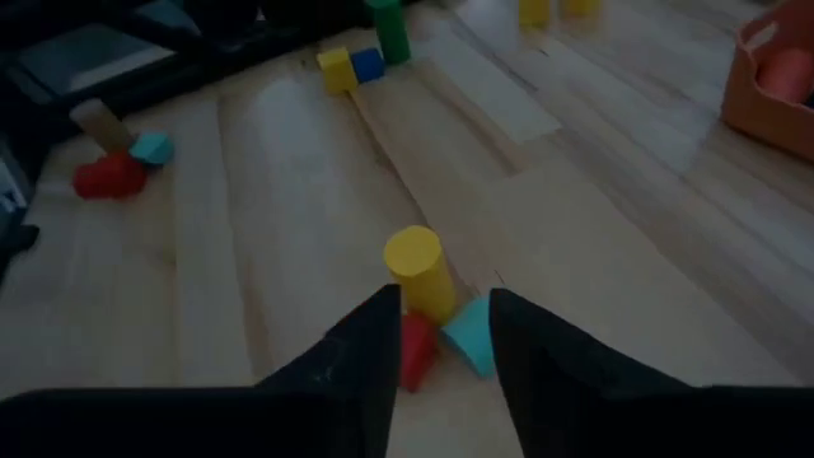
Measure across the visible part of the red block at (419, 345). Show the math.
Physical span ≈ 3.8 cm
Edge pixels: (419, 313), (419, 383)
Span in pixels = 383 − 313 = 70 px
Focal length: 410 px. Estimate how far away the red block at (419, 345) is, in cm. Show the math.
Distance = focal length × physical span / span in pixels = 410 × 3.8 / 70 = 22.3 cm
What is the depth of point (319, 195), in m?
0.337
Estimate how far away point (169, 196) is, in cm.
37.6
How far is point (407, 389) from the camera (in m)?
0.218
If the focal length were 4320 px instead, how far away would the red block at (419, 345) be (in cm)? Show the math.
Distance = focal length × physical span / span in pixels = 4320 × 3.8 / 70 = 234.5 cm
